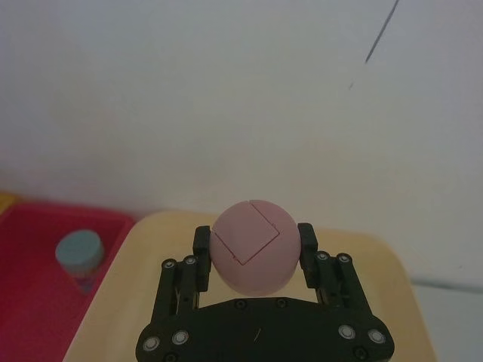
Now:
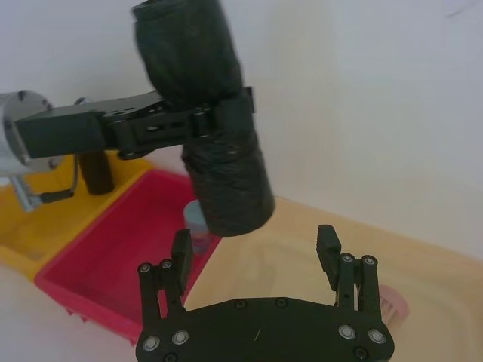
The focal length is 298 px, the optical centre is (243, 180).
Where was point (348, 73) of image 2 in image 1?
[210, 67]
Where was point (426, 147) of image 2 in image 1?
[306, 137]
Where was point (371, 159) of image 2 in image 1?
[257, 156]
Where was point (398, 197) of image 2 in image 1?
[292, 190]
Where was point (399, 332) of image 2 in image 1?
hidden
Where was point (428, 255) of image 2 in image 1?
[330, 239]
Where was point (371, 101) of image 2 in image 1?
[242, 95]
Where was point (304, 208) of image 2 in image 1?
[202, 216]
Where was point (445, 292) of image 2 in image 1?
hidden
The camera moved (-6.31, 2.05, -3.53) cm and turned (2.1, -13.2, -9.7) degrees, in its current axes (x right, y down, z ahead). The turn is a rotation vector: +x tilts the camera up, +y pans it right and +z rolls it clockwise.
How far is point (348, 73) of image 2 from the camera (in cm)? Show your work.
Same point in image 1: (210, 67)
Lens distortion: small
Without the rotation = (210, 67) rotated by (-2.1, 13.2, 9.7) degrees = (297, 80)
Disparity in x = 297 - 348 = -51 px
Pixels from centre = 297 - 243 = 54 px
Depth = (focal length × move right - pixels from centre × move ahead) / disparity = (298 × (-6.31) - 54 × (-3.53)) / (-51) = (-1880.38 - (-190.62)) / (-51) = -1689.76 / (-51) = 33.1 cm
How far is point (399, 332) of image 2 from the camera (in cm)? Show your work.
Same point in image 1: hidden, so can't triangulate
Estimated depth ≈ 38.7 cm
